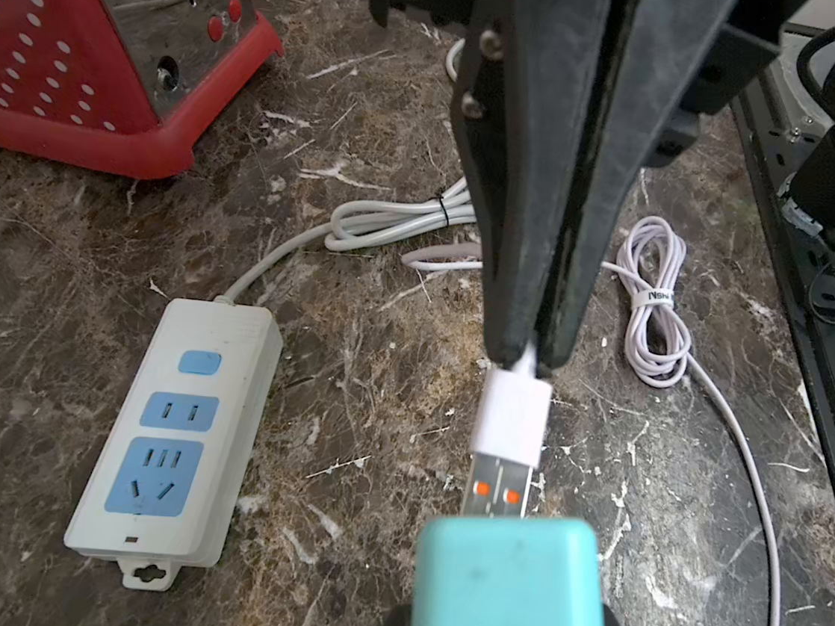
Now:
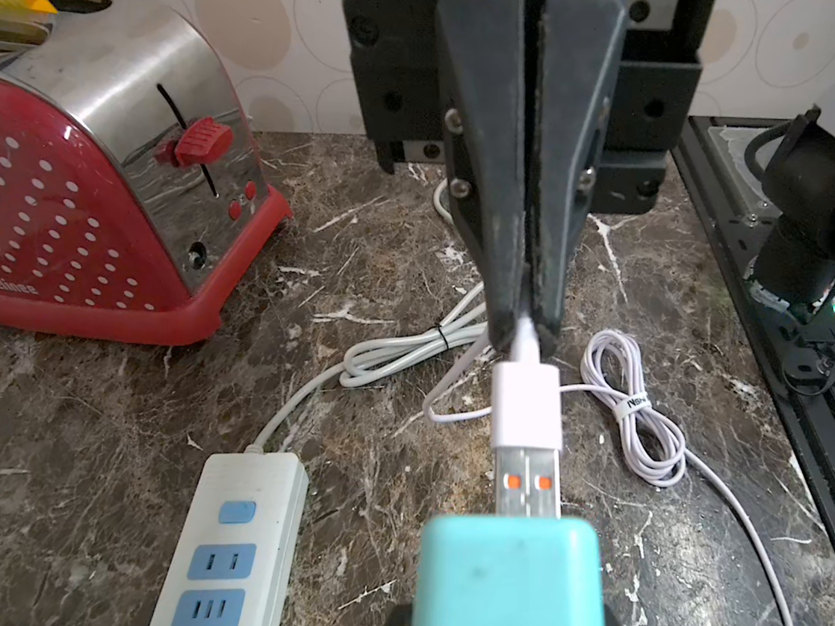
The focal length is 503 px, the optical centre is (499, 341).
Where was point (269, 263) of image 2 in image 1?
[253, 105]
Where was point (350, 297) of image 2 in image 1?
[343, 156]
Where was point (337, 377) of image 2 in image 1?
[322, 239]
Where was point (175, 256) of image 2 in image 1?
[142, 72]
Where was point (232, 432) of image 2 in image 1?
[201, 283]
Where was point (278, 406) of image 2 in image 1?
[254, 261]
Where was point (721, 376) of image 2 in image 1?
[738, 295]
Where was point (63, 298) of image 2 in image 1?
[8, 102]
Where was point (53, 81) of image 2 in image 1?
out of view
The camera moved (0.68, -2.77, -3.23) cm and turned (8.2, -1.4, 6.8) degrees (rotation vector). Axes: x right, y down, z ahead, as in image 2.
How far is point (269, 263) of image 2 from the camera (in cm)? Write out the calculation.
Same point in image 1: (253, 105)
Lens distortion: small, but non-square pixels can throw off triangulation
Estimated depth: about 47.4 cm
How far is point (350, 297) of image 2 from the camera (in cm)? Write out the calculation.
Same point in image 1: (343, 156)
Lens distortion: small, but non-square pixels can throw off triangulation
Estimated depth: about 45.2 cm
